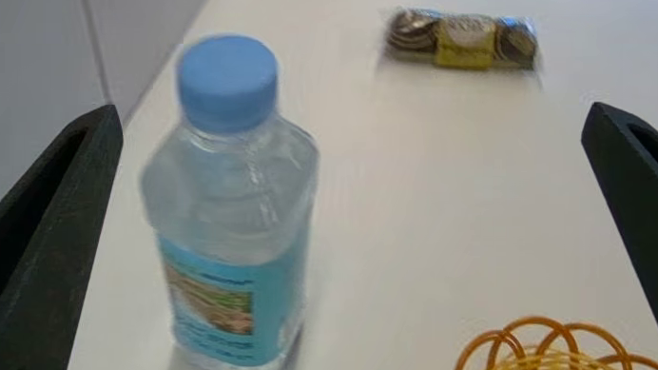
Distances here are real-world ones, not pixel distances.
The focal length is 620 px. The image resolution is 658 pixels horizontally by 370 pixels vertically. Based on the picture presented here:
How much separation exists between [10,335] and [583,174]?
0.391 meters

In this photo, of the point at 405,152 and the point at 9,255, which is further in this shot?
the point at 405,152

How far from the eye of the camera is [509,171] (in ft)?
1.318

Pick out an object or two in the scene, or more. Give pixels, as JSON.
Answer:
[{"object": "soda water", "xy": [230, 218]}]

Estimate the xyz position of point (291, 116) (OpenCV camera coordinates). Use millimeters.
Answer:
(-26, -48, 425)

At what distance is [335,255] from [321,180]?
57 millimetres

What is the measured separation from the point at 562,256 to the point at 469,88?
14.8 cm

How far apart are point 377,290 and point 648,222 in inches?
9.71

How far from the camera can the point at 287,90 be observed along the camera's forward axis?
444 millimetres

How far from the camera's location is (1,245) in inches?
3.36

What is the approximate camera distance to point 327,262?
1.154 feet

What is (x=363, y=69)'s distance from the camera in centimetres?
46.2

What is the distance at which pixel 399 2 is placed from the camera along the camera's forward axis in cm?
52.2

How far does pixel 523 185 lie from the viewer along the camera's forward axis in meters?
0.395

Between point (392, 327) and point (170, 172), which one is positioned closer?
point (170, 172)

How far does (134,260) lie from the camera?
1.155 ft

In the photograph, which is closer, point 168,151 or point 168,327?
point 168,151

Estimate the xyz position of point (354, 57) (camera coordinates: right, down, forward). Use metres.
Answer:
(0.019, -0.099, 0.472)
